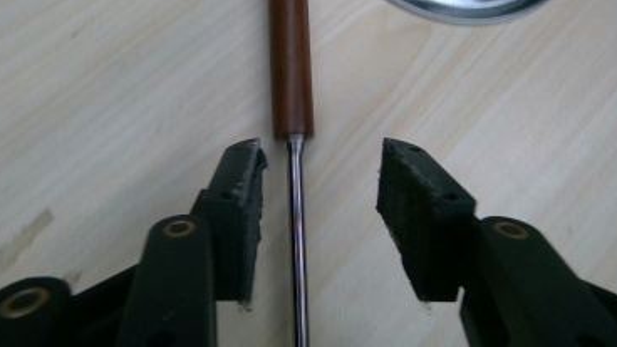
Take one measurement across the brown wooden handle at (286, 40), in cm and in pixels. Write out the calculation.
True size ≈ 1.7 cm
Edge pixels: (271, 41), (309, 39)
Apparent size = √((309 - 271)² + (41 - 39)²) = 38 px
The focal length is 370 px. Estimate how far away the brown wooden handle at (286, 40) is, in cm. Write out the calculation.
Distance from the camera = focal length · true size / apparent size = 370 · 1.7 / 38 = 16.6 cm
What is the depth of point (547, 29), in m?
0.18
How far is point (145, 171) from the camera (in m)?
0.15
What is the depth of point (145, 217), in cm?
15.0
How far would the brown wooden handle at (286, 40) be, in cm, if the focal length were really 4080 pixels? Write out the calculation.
Distance from the camera = focal length · true size / apparent size = 4080 · 1.7 / 38 = 182.5 cm
